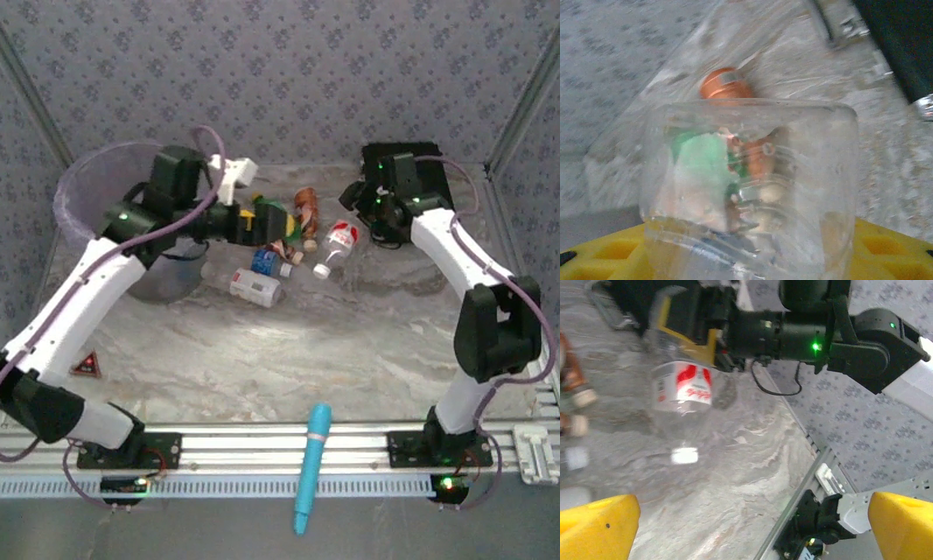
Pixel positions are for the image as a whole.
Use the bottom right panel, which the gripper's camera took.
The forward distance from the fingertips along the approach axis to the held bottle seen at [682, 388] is 0.192 meters.
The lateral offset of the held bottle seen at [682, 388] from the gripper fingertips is 0.083 meters to the left.
